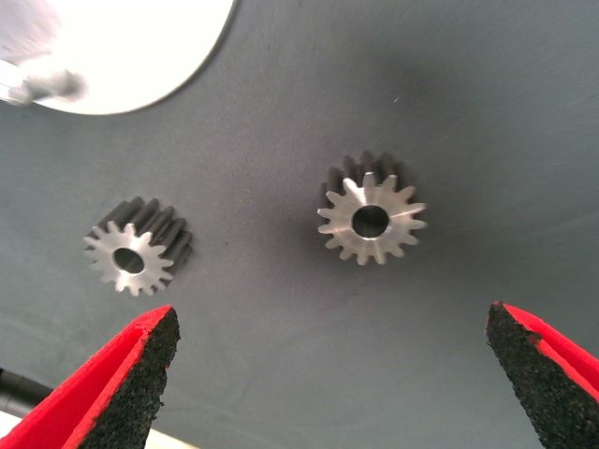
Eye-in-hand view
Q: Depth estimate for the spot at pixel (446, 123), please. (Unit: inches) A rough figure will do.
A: It's roughly 6in from the lens.
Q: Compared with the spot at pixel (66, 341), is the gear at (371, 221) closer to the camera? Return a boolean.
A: True
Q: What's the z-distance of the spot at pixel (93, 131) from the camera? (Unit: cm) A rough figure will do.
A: It's 16cm away.
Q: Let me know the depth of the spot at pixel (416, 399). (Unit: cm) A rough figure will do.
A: I'd estimate 23cm.
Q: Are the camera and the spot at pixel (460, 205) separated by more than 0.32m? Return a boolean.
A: False
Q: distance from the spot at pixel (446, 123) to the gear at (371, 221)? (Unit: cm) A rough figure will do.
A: About 5cm.
